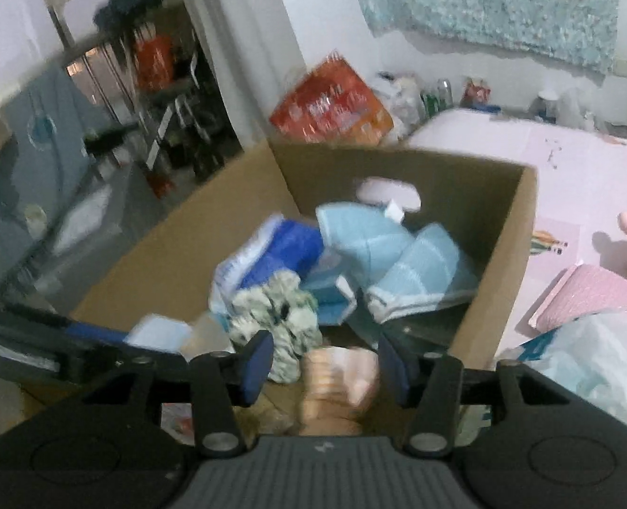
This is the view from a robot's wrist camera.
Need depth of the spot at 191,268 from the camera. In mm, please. 398 millimeters
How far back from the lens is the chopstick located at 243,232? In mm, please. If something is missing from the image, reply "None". None
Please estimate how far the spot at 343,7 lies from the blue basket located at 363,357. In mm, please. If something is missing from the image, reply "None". None
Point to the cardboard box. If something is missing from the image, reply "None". 515,232
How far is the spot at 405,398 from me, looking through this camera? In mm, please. 89 millimeters
